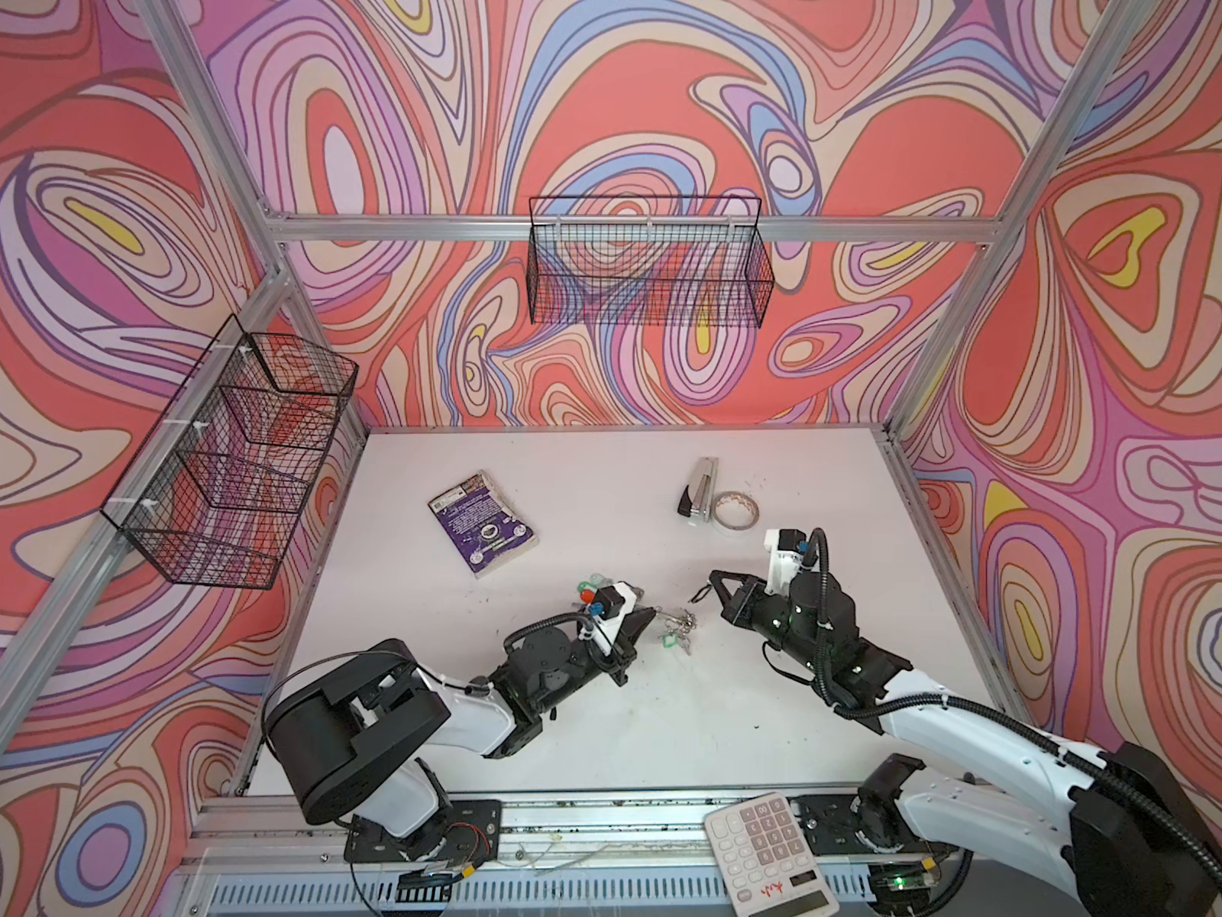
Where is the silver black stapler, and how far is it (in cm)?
(696, 502), 108.3 cm
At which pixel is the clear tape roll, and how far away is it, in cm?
(735, 513), 109.2 cm
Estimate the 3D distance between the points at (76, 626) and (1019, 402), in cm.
127.7
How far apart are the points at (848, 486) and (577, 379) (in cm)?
60.7
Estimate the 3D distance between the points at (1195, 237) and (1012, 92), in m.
0.34
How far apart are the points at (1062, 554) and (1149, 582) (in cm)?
13.0
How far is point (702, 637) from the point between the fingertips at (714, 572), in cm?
16.1
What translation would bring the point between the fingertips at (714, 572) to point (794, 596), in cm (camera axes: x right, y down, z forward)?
5.4, -0.4, -19.2
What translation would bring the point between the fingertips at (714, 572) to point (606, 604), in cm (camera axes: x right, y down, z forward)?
-15.9, 1.5, -14.7
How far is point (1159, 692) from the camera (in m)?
0.68
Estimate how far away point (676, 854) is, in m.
0.74
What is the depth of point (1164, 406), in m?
0.67
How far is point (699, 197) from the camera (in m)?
0.93
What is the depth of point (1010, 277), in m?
0.94
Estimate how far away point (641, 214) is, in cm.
94.1
